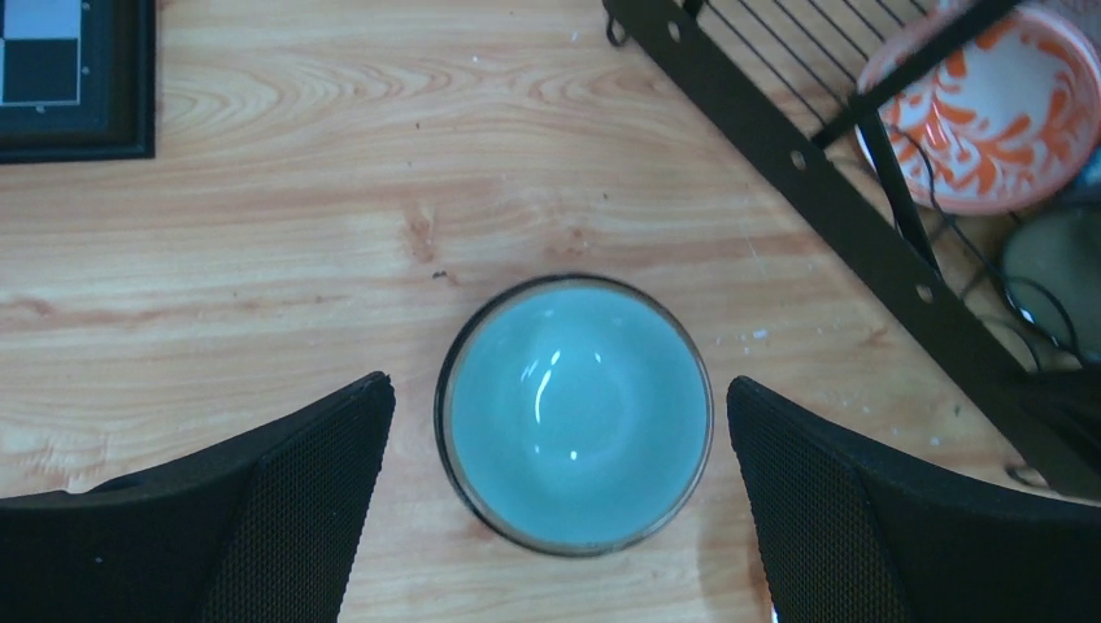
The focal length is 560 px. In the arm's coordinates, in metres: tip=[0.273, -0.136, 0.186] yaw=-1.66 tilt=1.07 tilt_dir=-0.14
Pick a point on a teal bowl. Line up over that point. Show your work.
Teal bowl: at (575, 415)
Where the gripper would land: (535, 405)
Error right in the picture ≈ 0.020 m
Error up in the picture ≈ -0.004 m
Picture right, in the arm's axes = (cos(yaw), sin(yaw)) = (cos(-1.66), sin(-1.66)) = (-0.089, -0.996)
Picture up, in the arm's axes = (-sin(yaw), cos(yaw)) = (0.996, -0.089)
Move = error right * picture right + error up * picture up = 0.020 * (-0.089, -0.996) + (-0.004) * (0.996, -0.089) = (-0.006, -0.020) m
Goal = tip + move = (0.273, -0.136) + (-0.006, -0.020) = (0.267, -0.156) m
Distance to move = sqrt((-0.006)^2 + (-0.020)^2) = 0.021 m
Lined up before the move (within 0.02 m)? 0.021 >= 0.02, so no
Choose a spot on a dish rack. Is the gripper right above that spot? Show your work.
Dish rack: at (800, 44)
Where the gripper would land: (535, 405)
Error right in the picture ≈ 0.169 m
Error up in the picture ≈ 0.239 m
Picture right, in the arm's axes = (cos(yaw), sin(yaw)) = (cos(-1.66), sin(-1.66)) = (-0.089, -0.996)
Picture up, in the arm's axes = (-sin(yaw), cos(yaw)) = (0.996, -0.089)
Move = error right * picture right + error up * picture up = 0.169 * (-0.089, -0.996) + 0.239 * (0.996, -0.089) = (0.223, -0.190) m
Goal = tip + move = (0.273, -0.136) + (0.223, -0.190) = (0.496, -0.326) m
Distance to move = sqrt(0.223^2 + (-0.190)^2) = 0.293 m
Lined up (within 0.02 m)? 0.293 >= 0.02, so no
